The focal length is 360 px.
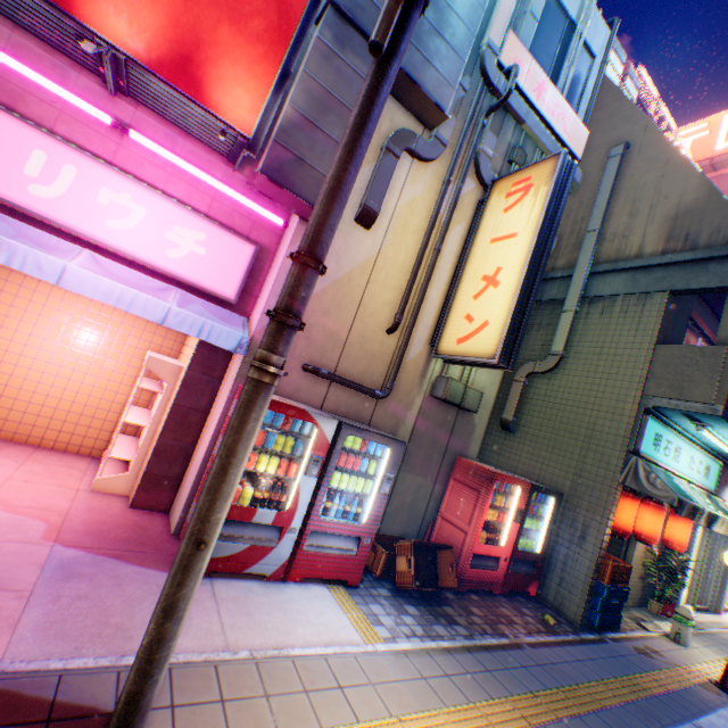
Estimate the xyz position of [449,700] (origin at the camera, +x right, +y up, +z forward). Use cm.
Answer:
(82, -322, 349)

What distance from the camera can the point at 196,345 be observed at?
17.4ft

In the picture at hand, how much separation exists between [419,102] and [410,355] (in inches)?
156

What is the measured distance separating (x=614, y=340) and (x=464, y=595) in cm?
589

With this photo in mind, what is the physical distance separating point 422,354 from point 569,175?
352 centimetres

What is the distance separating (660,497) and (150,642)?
7594 mm

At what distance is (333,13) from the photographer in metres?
4.68

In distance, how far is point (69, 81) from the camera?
4203mm

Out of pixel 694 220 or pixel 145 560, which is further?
pixel 694 220

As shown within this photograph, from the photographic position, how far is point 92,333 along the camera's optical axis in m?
6.08

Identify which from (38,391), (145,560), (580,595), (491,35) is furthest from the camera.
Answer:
(580,595)

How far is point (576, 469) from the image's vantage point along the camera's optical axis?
7426mm

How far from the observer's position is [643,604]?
9.27 m

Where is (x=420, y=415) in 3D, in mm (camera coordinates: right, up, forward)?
(1013, -931, 6547)

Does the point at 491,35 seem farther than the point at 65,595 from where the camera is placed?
Yes

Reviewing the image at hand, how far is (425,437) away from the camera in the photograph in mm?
6656

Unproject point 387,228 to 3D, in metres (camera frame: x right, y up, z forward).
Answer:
(0.38, 2.20, 5.88)

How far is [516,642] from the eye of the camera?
508 centimetres

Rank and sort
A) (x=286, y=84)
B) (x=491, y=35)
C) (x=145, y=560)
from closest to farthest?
1. (x=145, y=560)
2. (x=286, y=84)
3. (x=491, y=35)

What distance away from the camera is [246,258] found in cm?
522

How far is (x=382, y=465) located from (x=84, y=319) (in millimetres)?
5409

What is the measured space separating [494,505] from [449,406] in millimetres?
1899

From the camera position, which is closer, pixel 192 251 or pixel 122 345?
pixel 192 251
